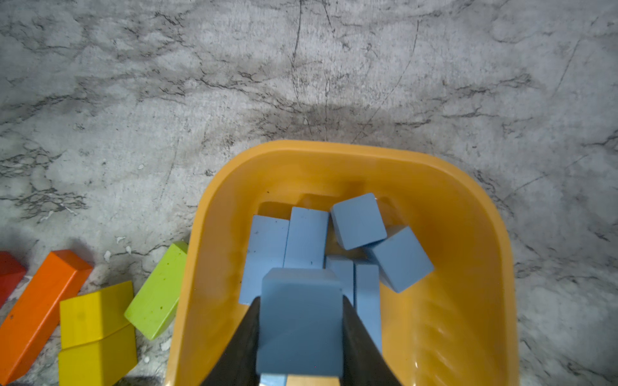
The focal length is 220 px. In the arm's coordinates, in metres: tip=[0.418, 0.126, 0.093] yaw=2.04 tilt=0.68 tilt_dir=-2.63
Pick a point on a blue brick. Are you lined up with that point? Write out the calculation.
Blue brick: pixel (269, 229)
Where the gripper would land if it went straight down: (302, 310)
Offset right in the picture ~ -0.027 m
Offset up in the picture ~ 0.035 m
Picture right, in the arm's axes = (cos(yaw), sin(yaw)) = (cos(2.04), sin(2.04)) = (-0.452, 0.892)
Picture up, in the arm's axes = (-sin(yaw), cos(yaw)) = (-0.892, -0.452)
Move = offset right * picture right + offset up * picture up = -0.027 * (-0.452, 0.892) + 0.035 * (-0.892, -0.452) = (-0.019, -0.040) m
New position = tip + move = (0.418, 0.126) + (-0.019, -0.040) = (0.399, 0.086) m
Distance to move = sqrt((-0.019)**2 + (-0.040)**2) = 0.044 m
Lined up (within 0.02 m)? 0.044 >= 0.02, so no
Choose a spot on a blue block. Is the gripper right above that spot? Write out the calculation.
Blue block: pixel (301, 307)
Where the gripper would land if it went straight down: (302, 310)
Offset right in the picture ~ 0.001 m
Offset up in the picture ~ 0.006 m
Picture right, in the arm's axes = (cos(yaw), sin(yaw)) = (cos(2.04), sin(2.04)) = (-0.452, 0.892)
Picture up, in the arm's axes = (-sin(yaw), cos(yaw)) = (-0.892, -0.452)
Move = offset right * picture right + offset up * picture up = 0.001 * (-0.452, 0.892) + 0.006 * (-0.892, -0.452) = (-0.006, -0.002) m
New position = tip + move = (0.418, 0.126) + (-0.006, -0.002) = (0.412, 0.124) m
Distance to move = sqrt((-0.006)**2 + (-0.002)**2) = 0.006 m
Lined up (within 0.02 m)? 0.006 < 0.02, so yes
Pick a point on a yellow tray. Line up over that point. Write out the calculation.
Yellow tray: pixel (449, 333)
Where the gripper would land if it went straight down: (302, 310)
Offset right in the picture ~ 0.093 m
Offset up in the picture ~ -0.026 m
Picture right, in the arm's axes = (cos(yaw), sin(yaw)) = (cos(2.04), sin(2.04)) = (-0.452, 0.892)
Picture up, in the arm's axes = (-sin(yaw), cos(yaw)) = (-0.892, -0.452)
Move = offset right * picture right + offset up * picture up = 0.093 * (-0.452, 0.892) + (-0.026) * (-0.892, -0.452) = (-0.019, 0.095) m
New position = tip + move = (0.418, 0.126) + (-0.019, 0.095) = (0.399, 0.221) m
Distance to move = sqrt((-0.019)**2 + 0.095**2) = 0.097 m
Lined up to begin with (within 0.02 m)? 0.097 >= 0.02, so no
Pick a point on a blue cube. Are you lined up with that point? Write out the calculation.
Blue cube: pixel (307, 231)
Where the gripper would land if it went straight down: (302, 310)
Offset right in the picture ~ 0.002 m
Offset up in the picture ~ 0.034 m
Picture right, in the arm's axes = (cos(yaw), sin(yaw)) = (cos(2.04), sin(2.04)) = (-0.452, 0.892)
Picture up, in the arm's axes = (-sin(yaw), cos(yaw)) = (-0.892, -0.452)
Move = offset right * picture right + offset up * picture up = 0.002 * (-0.452, 0.892) + 0.034 * (-0.892, -0.452) = (-0.031, -0.014) m
New position = tip + move = (0.418, 0.126) + (-0.031, -0.014) = (0.387, 0.112) m
Distance to move = sqrt((-0.031)**2 + (-0.014)**2) = 0.034 m
Lined up (within 0.02 m)? 0.034 >= 0.02, so no
